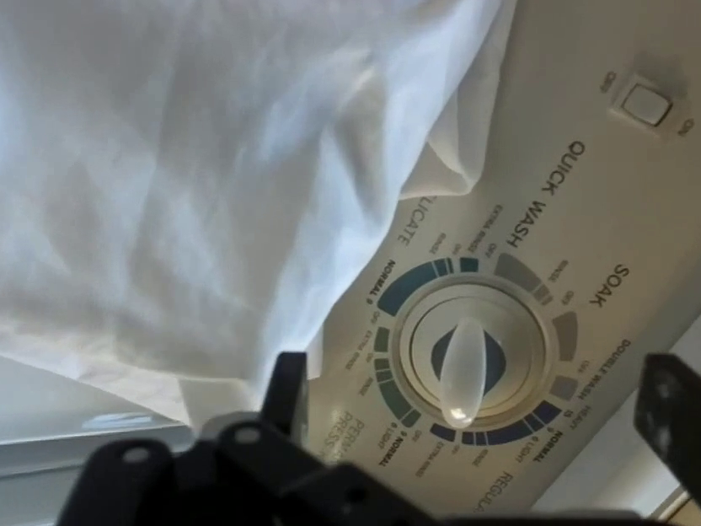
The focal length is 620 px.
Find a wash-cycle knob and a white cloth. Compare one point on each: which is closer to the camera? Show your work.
Wash-cycle knob: pixel (473, 356), depth ≈ 24.9 cm
White cloth: pixel (173, 178), depth ≈ 15.6 cm
Comparison: 15.6 < 24.9
Answer: white cloth
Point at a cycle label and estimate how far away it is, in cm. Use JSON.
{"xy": [417, 222], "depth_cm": 26.2}
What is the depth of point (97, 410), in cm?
29.7
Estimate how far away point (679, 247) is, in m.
0.240
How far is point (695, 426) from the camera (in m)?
0.133
